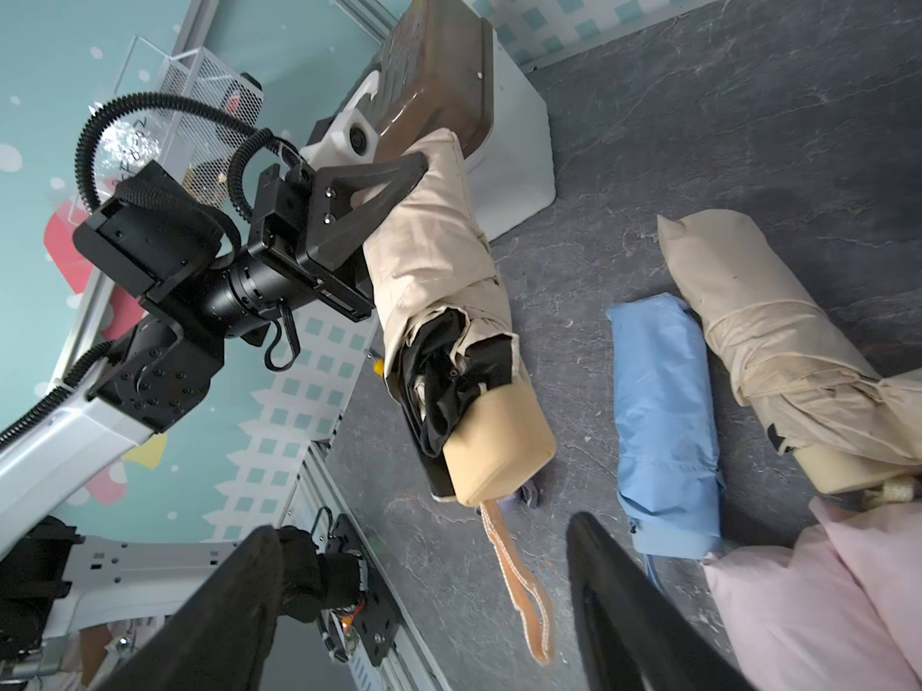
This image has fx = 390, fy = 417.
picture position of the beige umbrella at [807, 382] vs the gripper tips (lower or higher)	higher
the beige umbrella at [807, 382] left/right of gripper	right
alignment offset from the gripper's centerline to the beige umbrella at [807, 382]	223 millimetres to the right and 34 millimetres down
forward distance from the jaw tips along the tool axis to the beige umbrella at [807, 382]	126 millimetres
